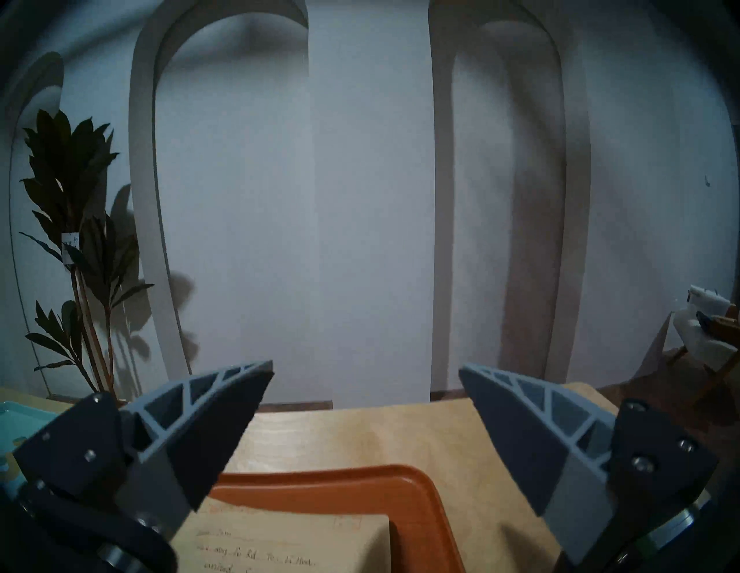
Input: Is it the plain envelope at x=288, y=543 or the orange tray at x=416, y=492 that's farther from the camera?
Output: The orange tray.
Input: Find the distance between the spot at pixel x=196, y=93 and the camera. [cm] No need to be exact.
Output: About 115 cm.
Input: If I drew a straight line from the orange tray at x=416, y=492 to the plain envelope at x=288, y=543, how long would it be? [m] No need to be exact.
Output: About 0.12 m.
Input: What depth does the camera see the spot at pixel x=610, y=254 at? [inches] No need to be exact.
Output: About 51 in.
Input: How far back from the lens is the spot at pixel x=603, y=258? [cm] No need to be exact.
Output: About 129 cm.
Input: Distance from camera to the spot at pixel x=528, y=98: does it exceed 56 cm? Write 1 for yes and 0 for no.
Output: 1
